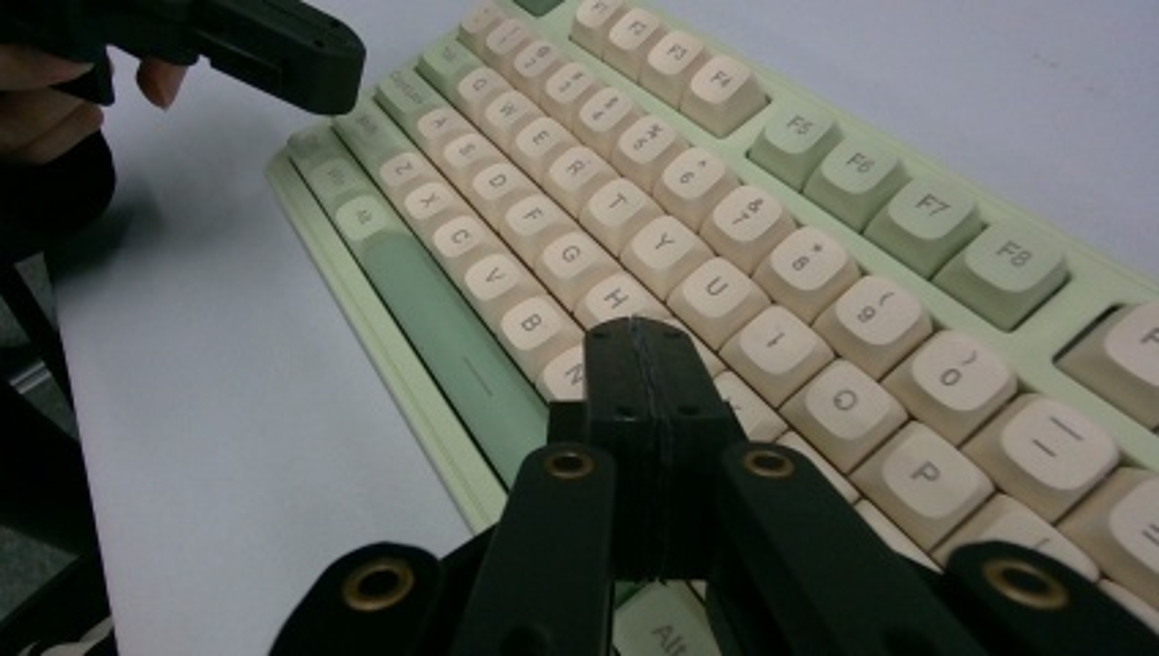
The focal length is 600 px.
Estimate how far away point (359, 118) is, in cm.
20.6
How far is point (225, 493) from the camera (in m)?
0.173
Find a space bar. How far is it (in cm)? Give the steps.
Position in the image: (501, 408)
Opposite edges: (431, 368), (484, 331)
Apparent span = √((484 - 431)² + (368 - 331)²) = 65 px
Real span ≈ 1.6 cm
Depth = focal length × real span / apparent span = 600 × 1.6 / 65 = 14.8 cm
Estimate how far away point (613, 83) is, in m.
0.188
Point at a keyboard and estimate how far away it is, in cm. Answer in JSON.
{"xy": [580, 173], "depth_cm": 16.8}
